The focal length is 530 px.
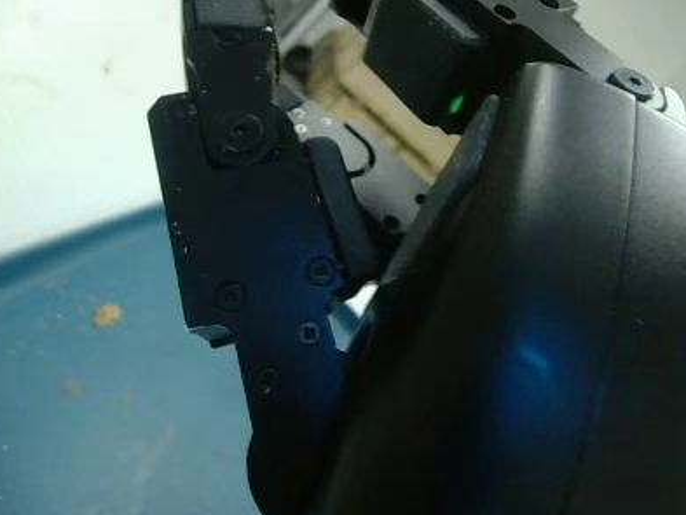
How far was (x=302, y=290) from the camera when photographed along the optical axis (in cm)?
7.5

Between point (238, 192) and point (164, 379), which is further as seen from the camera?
point (164, 379)

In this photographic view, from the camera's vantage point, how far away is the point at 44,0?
31.3 cm

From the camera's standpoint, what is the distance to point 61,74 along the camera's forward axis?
0.282 meters

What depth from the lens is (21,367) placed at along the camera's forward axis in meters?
0.171

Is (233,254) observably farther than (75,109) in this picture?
No

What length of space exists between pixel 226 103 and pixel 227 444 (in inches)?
6.47

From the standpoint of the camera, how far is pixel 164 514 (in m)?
0.177

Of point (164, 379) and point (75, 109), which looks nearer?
point (164, 379)

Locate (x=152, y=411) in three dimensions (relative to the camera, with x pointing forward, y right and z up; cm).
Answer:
(19.5, -6.6, -5.3)

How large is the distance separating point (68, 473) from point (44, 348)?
0.134 ft

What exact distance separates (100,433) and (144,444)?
0.60 inches

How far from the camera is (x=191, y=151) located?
0.251 feet

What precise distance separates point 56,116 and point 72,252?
0.089 metres

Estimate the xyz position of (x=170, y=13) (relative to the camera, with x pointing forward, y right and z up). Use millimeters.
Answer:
(446, -153, 215)

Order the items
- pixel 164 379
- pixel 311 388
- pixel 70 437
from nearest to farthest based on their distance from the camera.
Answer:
pixel 311 388 → pixel 70 437 → pixel 164 379

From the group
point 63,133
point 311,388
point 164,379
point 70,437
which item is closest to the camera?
point 311,388

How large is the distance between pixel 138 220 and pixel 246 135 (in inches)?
7.48

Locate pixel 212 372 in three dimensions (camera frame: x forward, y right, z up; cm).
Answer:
(22.5, -5.3, -4.6)

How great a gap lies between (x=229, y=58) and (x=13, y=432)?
0.137 meters

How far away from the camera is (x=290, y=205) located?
0.076 m

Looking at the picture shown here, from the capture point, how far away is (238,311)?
0.075 meters

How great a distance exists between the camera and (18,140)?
9.06 inches
